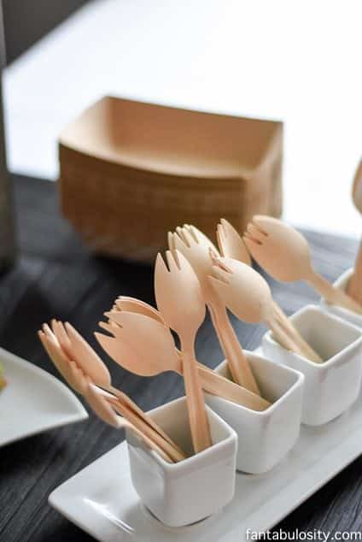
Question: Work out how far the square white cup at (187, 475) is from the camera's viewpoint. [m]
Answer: About 0.616 meters.

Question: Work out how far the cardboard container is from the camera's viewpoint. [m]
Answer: About 0.847 meters.

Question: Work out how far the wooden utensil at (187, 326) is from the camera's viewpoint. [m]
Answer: About 0.636 meters.

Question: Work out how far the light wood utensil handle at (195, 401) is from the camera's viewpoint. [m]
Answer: About 0.633 meters.

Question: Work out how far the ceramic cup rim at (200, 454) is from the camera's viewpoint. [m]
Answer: About 0.616 meters.

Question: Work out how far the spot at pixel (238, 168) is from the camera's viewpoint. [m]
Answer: About 0.942 meters.

